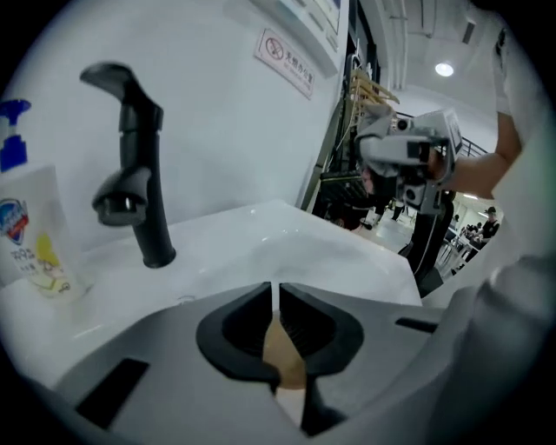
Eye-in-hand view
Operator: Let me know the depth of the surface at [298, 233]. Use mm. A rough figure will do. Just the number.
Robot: 298
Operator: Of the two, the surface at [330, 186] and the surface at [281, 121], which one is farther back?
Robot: surface at [330, 186]
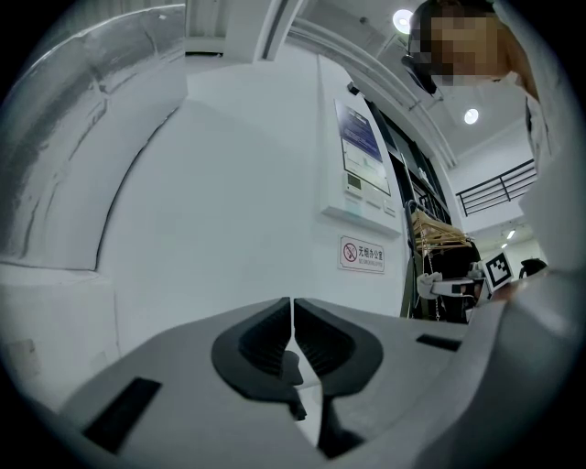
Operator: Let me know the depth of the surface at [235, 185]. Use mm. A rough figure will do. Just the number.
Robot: 360
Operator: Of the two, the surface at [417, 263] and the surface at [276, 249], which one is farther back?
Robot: surface at [417, 263]
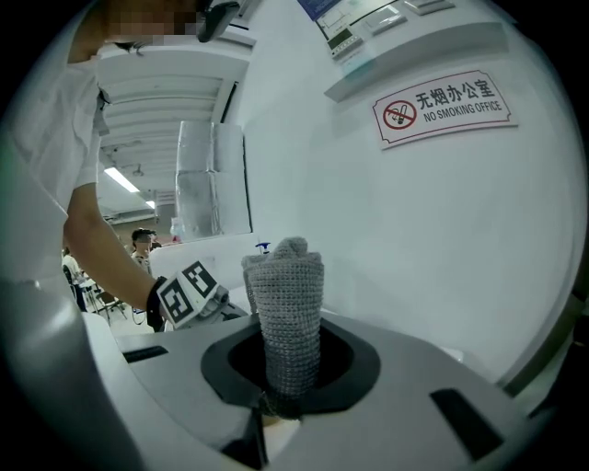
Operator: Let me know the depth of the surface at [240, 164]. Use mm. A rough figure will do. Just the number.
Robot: 710
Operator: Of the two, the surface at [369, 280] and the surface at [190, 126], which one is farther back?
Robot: surface at [190, 126]
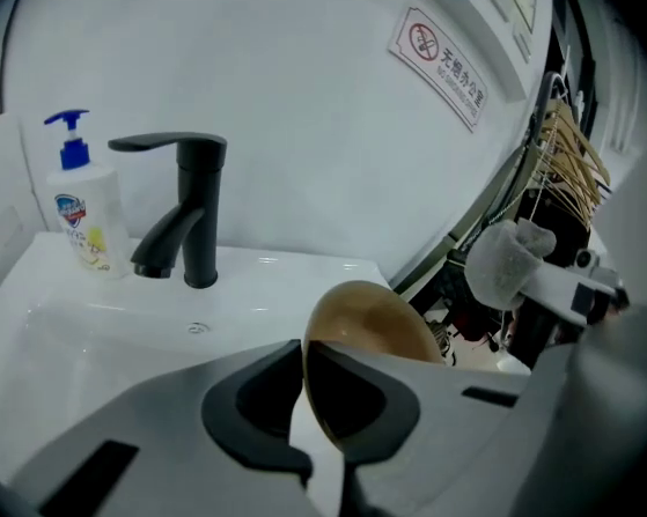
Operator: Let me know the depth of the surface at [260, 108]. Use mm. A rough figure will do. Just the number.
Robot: 172
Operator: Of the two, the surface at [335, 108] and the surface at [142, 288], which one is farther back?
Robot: surface at [335, 108]
